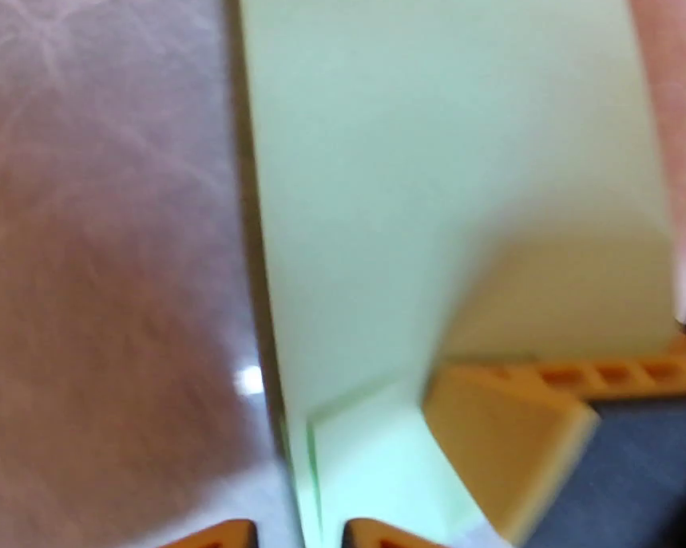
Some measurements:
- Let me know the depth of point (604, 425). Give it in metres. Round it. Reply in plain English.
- Point (604, 425) has a depth from the camera of 0.09m.
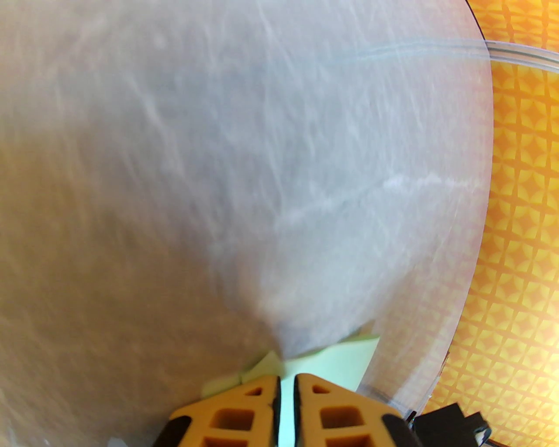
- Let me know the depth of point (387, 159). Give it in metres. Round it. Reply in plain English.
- Point (387, 159) has a depth from the camera of 0.11m.
